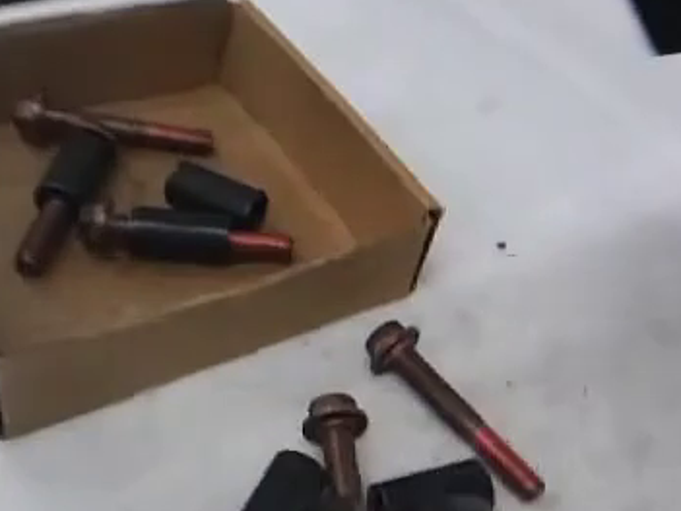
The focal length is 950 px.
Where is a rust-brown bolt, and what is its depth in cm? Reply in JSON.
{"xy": [392, 344], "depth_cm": 31.0}
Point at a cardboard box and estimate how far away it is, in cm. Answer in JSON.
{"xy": [53, 348], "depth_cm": 25.8}
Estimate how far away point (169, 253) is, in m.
0.33
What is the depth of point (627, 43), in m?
0.51
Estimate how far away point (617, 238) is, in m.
0.39
